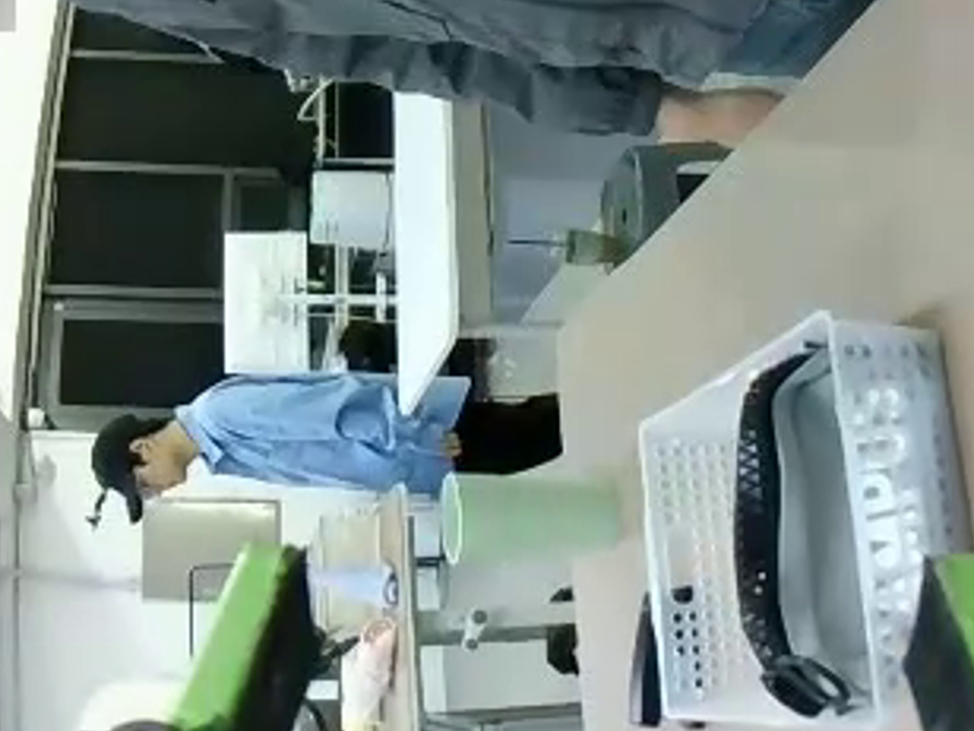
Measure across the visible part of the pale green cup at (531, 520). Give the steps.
Actual size ≈ 7.8 cm
Edges: (531, 476), (531, 558)
Size in the image = 558 − 476 = 82 px
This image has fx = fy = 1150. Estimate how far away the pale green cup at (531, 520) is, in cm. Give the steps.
Depth = focal length × actual size ÷ size in the image = 1150 × 7.8 ÷ 82 = 109.4 cm
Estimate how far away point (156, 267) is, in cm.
537.3
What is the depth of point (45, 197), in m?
5.295
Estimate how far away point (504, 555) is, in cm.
104.9
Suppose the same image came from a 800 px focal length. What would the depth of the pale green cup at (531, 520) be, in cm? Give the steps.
Depth = focal length × actual size ÷ size in the image = 800 × 7.8 ÷ 82 = 76.1 cm
